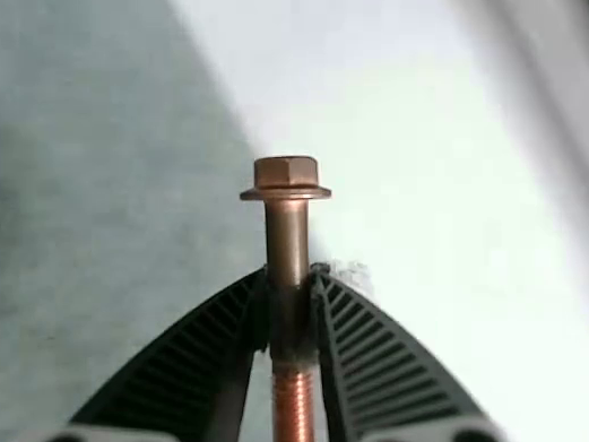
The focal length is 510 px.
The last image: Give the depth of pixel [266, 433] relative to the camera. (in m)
Close to 0.296 meters.
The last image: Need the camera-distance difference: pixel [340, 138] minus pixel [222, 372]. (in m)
Depth difference is 0.358 meters.
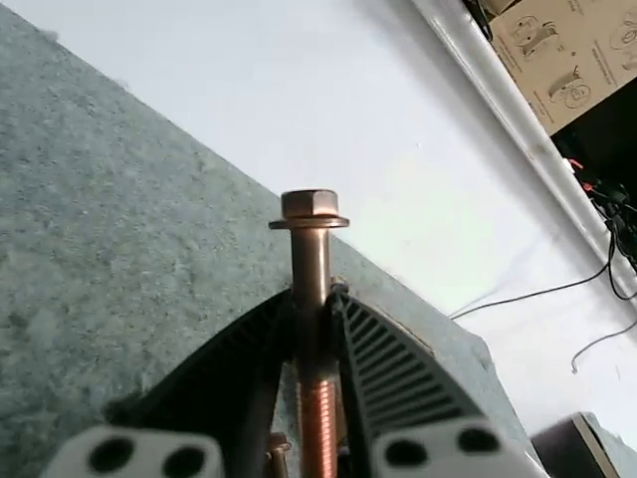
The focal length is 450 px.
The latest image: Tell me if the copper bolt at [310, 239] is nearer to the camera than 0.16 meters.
Yes.
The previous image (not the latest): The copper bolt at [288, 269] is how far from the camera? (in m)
The copper bolt at [288, 269] sits about 0.124 meters away.
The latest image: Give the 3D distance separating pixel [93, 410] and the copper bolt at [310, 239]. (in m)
Just about 0.160 meters.
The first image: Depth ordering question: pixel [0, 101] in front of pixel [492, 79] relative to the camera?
Yes.
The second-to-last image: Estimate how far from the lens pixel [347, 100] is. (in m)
Depth: 0.443 meters.
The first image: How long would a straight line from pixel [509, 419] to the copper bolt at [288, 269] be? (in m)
I get 0.465 meters.
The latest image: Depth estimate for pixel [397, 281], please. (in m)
The camera is 0.657 meters from pixel [397, 281].
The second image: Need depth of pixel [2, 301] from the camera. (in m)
Depth: 0.208 meters.
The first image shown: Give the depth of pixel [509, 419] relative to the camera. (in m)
Depth: 0.498 meters.
